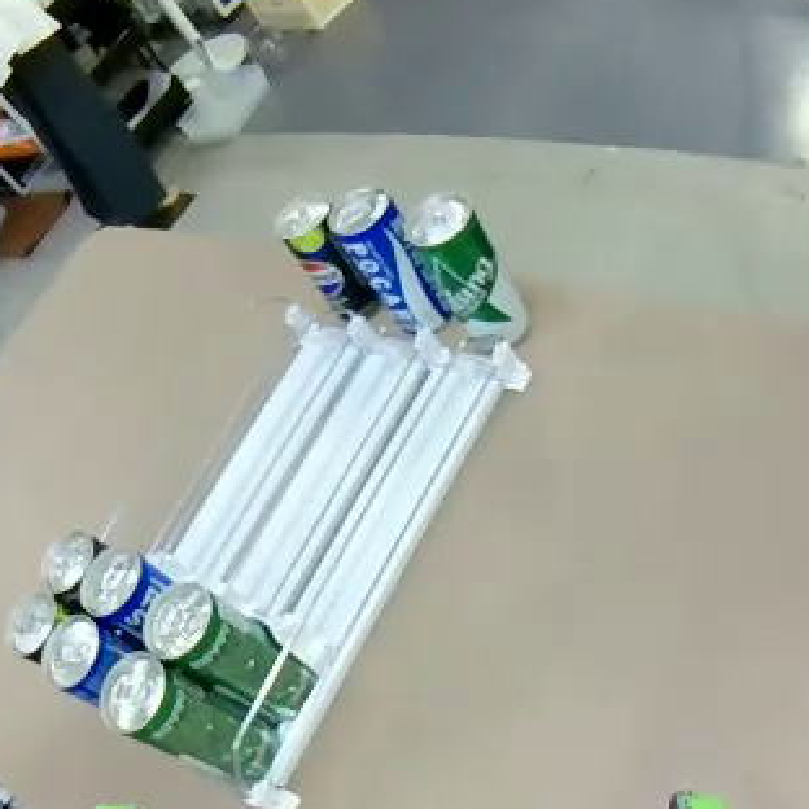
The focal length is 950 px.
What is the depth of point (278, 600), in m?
0.716
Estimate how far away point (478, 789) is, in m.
0.585
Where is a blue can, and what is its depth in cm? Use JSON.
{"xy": [366, 226], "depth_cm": 68.8}
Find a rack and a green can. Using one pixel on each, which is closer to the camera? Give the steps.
Rack: at (320, 488), depth: about 75.1 cm
Green can: at (149, 701), depth: about 54.5 cm
Compare the depths: 54.5 < 75.1
Closer: green can
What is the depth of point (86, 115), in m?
2.375
